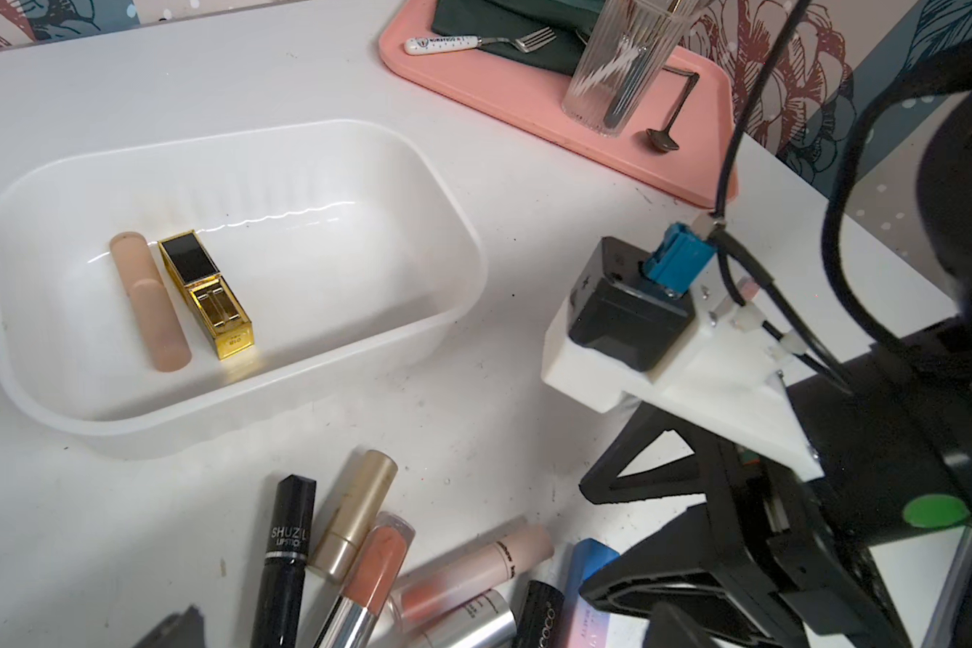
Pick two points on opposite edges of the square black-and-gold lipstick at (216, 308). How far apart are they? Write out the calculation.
Actual span ≈ 7.8 cm
Edges: (174, 237), (241, 350)
Span in the image = √((241 − 174)² + (350 − 237)²) = 131 px
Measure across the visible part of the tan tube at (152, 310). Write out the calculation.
Actual span ≈ 9.0 cm
Edges: (122, 232), (176, 370)
Span in the image = √((176 − 122)² + (370 − 232)²) = 148 px
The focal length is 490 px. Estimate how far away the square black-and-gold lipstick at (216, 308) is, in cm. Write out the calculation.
Depth = focal length × actual span / span in the image = 490 × 7.8 / 131 = 29.2 cm
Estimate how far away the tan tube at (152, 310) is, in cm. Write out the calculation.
Depth = focal length × actual span / span in the image = 490 × 9.0 / 148 = 29.8 cm
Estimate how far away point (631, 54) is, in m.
0.455
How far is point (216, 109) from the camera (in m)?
0.402
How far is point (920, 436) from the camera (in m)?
0.149
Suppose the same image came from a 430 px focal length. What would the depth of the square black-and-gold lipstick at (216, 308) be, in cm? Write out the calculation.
Depth = focal length × actual span / span in the image = 430 × 7.8 / 131 = 25.6 cm
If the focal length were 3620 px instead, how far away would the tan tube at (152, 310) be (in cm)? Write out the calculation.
Depth = focal length × actual span / span in the image = 3620 × 9.0 / 148 = 220.1 cm
